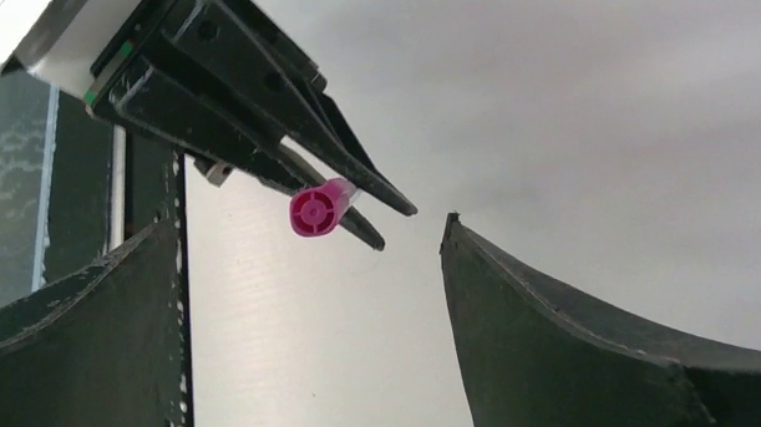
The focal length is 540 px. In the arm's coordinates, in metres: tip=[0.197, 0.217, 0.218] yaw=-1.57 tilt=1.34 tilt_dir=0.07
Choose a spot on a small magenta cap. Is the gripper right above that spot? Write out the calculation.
Small magenta cap: at (319, 204)
Where the gripper would land: (401, 337)
Offset right in the picture: about 0.008 m (as if seen from straight overhead; perspective puts the point's pixel left of the landing spot)
Offset up in the picture: about 0.001 m
Picture right, in the arm's axes = (cos(yaw), sin(yaw)) = (cos(-1.57), sin(-1.57)) = (0.001, -1.000)
Picture up, in the arm's axes = (-sin(yaw), cos(yaw)) = (1.000, 0.001)
Move = offset right * picture right + offset up * picture up = 0.008 * (0.001, -1.000) + 0.001 * (1.000, 0.001) = (0.001, -0.008) m
Goal = tip + move = (0.197, 0.217) + (0.001, -0.008) = (0.198, 0.209) m
Distance to move = sqrt(0.001^2 + (-0.008)^2) = 0.008 m
Lined up (within 0.02 m)? 0.008 < 0.02, so yes
